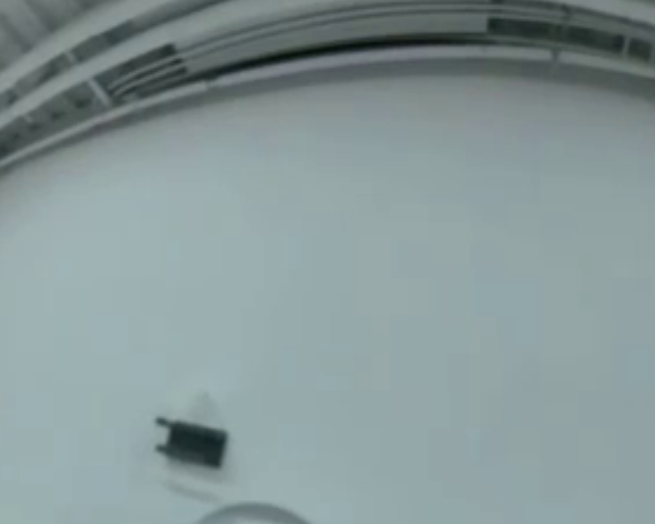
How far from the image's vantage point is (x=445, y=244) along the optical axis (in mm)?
1064

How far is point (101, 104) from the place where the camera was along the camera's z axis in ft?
5.807

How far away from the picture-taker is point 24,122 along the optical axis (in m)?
2.012

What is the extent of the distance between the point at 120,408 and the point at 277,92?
1.423 meters

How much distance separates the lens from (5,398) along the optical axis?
88.5cm

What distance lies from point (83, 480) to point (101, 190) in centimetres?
127.7

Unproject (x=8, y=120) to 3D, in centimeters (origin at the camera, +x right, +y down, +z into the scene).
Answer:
(-166.0, -98.4, 151.8)

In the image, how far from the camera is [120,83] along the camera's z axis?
159.3 cm

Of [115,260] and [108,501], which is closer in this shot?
[108,501]

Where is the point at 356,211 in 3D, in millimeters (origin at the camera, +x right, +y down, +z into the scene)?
(88, -149, 1151)

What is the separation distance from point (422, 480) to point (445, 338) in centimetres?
34.4

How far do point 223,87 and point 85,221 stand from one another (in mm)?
908

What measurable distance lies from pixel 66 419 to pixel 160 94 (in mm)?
1495

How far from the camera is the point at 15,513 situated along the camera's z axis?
63.1 centimetres

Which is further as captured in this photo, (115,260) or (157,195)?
(157,195)

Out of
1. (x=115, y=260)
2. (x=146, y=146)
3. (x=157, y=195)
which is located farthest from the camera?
(x=146, y=146)

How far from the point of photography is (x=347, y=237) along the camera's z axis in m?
1.103

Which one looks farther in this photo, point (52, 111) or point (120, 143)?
point (52, 111)

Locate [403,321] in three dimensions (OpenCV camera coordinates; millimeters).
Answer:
(195, 143, 944)

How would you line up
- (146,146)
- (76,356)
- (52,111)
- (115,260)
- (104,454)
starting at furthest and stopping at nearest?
(52,111) > (146,146) > (115,260) > (76,356) > (104,454)

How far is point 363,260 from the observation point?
105.3cm

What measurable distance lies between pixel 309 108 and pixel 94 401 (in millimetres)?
1351

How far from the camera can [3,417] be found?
0.838 meters
